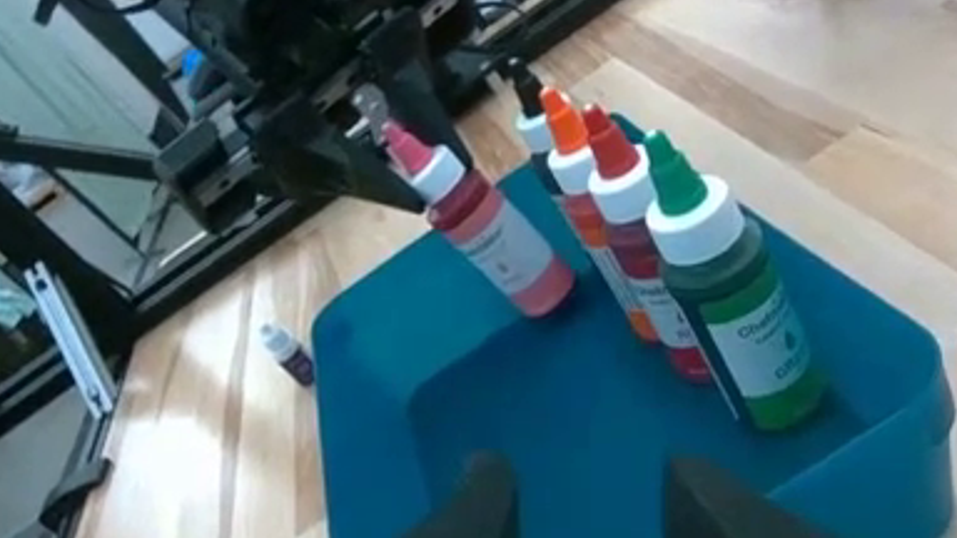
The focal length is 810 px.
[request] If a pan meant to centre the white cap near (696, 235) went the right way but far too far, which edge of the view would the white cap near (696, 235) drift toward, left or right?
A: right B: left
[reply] B
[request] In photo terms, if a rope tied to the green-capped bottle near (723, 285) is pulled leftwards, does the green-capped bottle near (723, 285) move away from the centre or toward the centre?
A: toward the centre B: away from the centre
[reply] A
